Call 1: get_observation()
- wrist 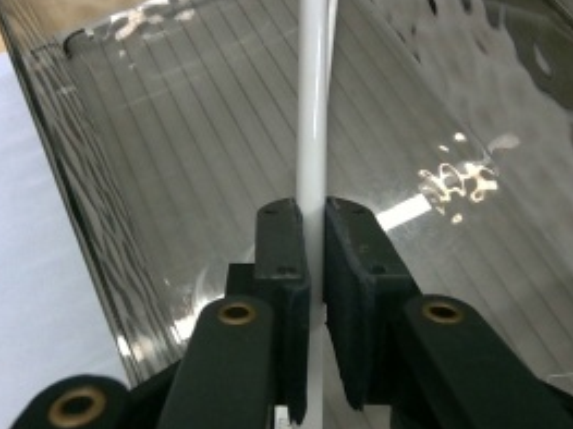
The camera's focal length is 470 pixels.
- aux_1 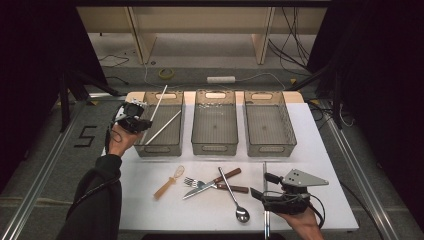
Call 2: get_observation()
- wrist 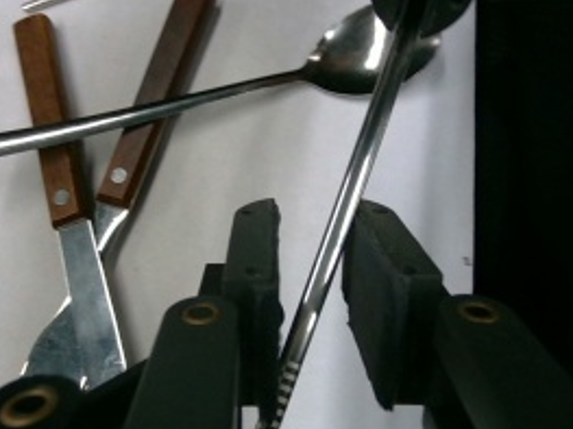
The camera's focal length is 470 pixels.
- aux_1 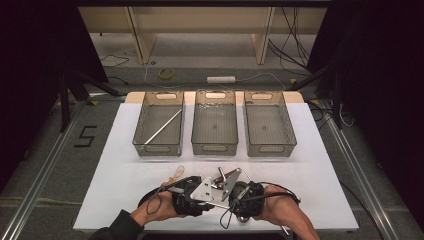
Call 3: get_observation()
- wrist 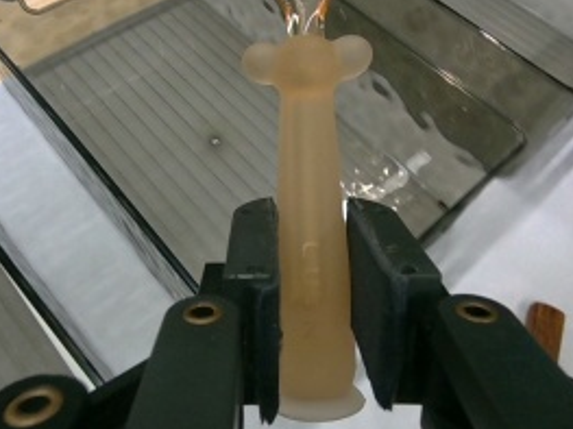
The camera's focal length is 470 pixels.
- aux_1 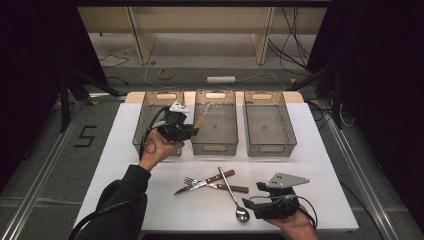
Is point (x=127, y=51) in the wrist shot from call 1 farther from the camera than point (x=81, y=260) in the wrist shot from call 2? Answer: yes
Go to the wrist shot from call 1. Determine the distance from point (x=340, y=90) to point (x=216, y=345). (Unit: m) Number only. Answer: 0.177
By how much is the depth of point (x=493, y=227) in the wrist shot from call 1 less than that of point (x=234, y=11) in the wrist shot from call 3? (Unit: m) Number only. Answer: 0.130
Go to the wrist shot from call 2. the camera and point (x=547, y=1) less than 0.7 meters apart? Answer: yes
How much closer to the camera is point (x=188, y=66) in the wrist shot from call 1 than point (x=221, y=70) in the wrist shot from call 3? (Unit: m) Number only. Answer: 0.083
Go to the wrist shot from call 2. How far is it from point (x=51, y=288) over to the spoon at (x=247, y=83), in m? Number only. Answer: 0.105
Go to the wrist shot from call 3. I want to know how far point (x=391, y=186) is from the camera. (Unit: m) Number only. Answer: 0.275
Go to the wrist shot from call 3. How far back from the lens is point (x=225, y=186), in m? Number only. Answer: 0.266
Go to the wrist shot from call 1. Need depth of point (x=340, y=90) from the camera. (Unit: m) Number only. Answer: 0.219
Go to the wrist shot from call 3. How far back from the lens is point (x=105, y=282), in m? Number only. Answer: 0.236
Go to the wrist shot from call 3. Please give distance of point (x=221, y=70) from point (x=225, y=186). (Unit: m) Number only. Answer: 0.090
